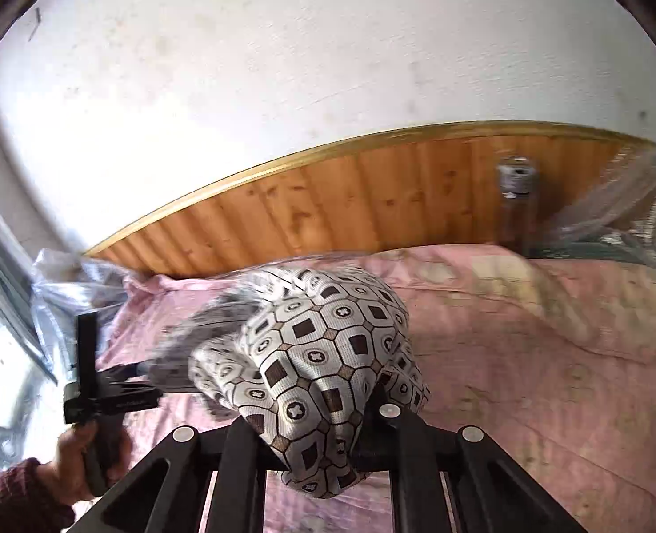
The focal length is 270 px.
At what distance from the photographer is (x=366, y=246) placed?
53.4 centimetres

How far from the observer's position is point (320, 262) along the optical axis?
478mm

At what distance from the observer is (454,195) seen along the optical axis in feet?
1.40

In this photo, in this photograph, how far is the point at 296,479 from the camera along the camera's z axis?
66mm

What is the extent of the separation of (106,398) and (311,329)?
23.5 centimetres

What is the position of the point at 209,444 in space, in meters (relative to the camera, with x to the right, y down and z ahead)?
(-0.037, 0.054, 0.065)

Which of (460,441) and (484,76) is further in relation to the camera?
(484,76)

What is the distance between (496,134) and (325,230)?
1.167 feet

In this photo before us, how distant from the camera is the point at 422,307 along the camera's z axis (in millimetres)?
381

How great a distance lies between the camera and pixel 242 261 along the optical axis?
23.62 inches

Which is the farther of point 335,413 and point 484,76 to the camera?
point 484,76

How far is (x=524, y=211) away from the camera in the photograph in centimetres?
37.2

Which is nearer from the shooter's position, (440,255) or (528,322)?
(528,322)

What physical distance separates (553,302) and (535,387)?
0.427 feet

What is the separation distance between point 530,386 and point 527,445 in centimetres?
7.6

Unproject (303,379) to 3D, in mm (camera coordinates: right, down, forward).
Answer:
(-8, 35, 80)

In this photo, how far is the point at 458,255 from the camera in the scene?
1.346ft

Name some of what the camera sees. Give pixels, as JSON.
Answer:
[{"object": "dark red sleeve", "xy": [14, 506]}, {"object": "glass jar", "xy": [514, 194]}]
